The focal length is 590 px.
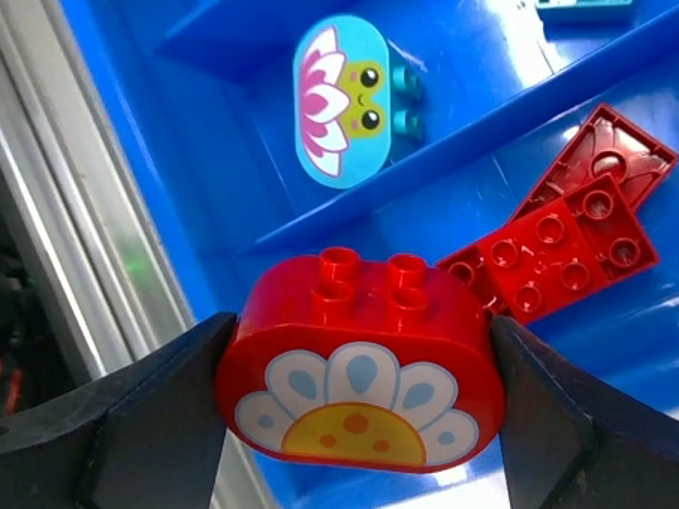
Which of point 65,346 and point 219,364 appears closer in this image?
point 219,364

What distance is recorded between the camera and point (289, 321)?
0.391 ft

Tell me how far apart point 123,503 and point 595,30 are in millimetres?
207

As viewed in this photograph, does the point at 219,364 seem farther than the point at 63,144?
No

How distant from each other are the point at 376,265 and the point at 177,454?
61 mm

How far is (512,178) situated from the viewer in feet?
0.729

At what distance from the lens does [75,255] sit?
0.336 m

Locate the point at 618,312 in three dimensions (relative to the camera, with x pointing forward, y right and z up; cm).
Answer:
(21.0, 10.3, -2.1)

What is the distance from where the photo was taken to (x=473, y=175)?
0.228 metres

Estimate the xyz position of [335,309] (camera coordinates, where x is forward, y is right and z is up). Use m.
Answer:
(0.121, -0.001, -0.011)

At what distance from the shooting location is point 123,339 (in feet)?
1.087

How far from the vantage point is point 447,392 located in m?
0.122

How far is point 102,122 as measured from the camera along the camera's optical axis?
330 millimetres

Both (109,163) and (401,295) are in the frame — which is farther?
(109,163)

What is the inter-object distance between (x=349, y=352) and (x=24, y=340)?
0.894 feet

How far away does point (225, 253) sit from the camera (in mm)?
203

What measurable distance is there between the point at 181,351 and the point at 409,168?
4.13 inches

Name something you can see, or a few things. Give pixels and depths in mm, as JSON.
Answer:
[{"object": "red rounded lego", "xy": [361, 385], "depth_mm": 123}]
